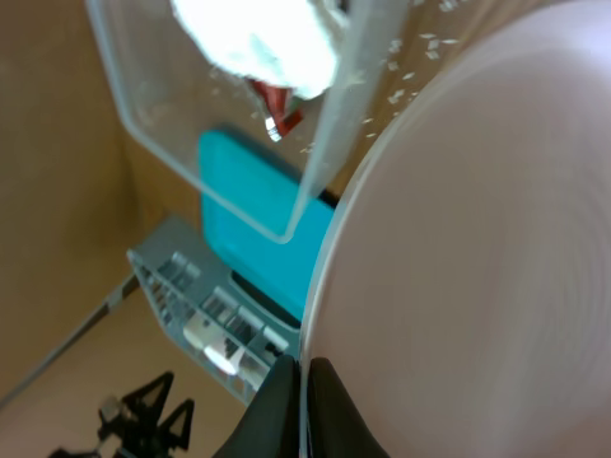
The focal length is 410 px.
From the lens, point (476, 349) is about 13.5 centimeters away.
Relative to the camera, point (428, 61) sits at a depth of 26.1 centimeters.
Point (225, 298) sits 67.5 centimeters from the camera.
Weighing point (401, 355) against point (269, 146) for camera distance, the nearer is point (401, 355).
